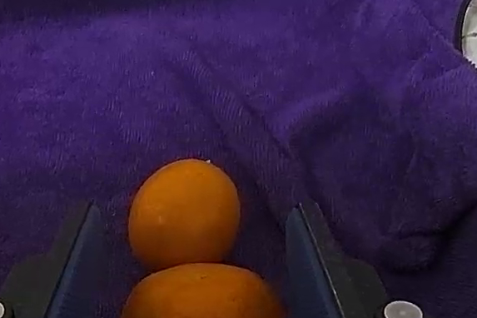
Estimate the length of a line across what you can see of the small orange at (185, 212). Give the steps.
Physical span ≈ 3.2 cm
Edge pixels: (128, 220), (239, 205)
Apparent span = sqrt((239 - 128)^2 + (220 - 205)^2) = 112 px
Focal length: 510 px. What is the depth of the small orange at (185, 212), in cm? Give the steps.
Depth = focal length * physical span / apparent span = 510 * 3.2 / 112 = 14.6 cm
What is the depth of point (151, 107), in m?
0.205
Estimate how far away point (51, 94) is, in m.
0.220
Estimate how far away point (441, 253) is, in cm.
13.5
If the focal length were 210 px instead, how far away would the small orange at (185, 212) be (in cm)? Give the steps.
Depth = focal length * physical span / apparent span = 210 * 3.2 / 112 = 6.0 cm
